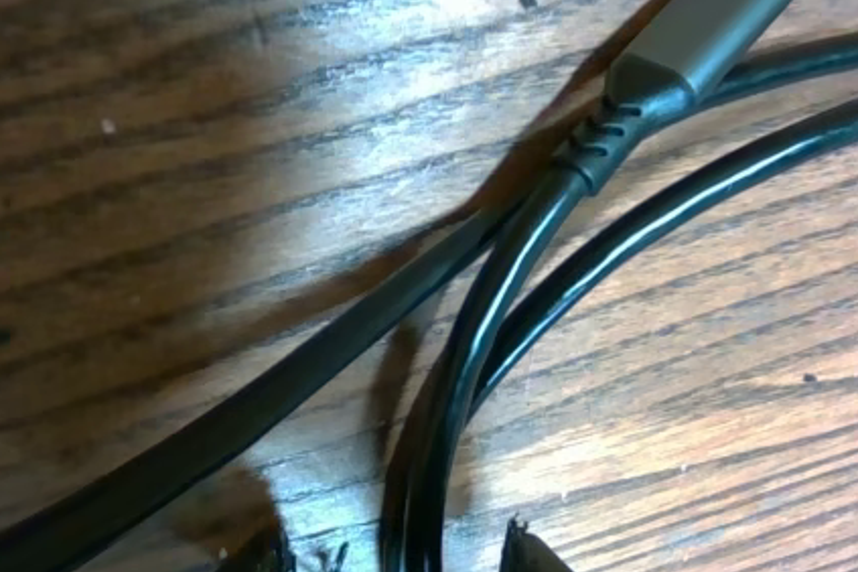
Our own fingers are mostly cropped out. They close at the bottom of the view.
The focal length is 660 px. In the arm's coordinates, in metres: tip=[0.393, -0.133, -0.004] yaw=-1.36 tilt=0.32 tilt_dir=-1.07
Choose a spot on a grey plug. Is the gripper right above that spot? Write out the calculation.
Grey plug: at (706, 35)
Going straight down, the gripper lands at: (388, 548)
Error right in the picture ≈ 0.040 m
Error up in the picture ≈ 0.071 m
Picture right, in the arm's axes = (cos(yaw), sin(yaw)) = (cos(-1.36), sin(-1.36)) = (0.209, -0.978)
Picture up, in the arm's axes = (-sin(yaw), cos(yaw)) = (0.978, 0.209)
Move = error right · picture right + error up · picture up = 0.040 · (0.209, -0.978) + 0.071 · (0.978, 0.209) = (0.078, -0.024) m
Goal = tip + move = (0.393, -0.133) + (0.078, -0.024) = (0.471, -0.157) m
Length of the move = √(0.078² + (-0.024)²) = 0.082 m
Lined up (within 0.02 m)? 0.082 ≥ 0.02, so no
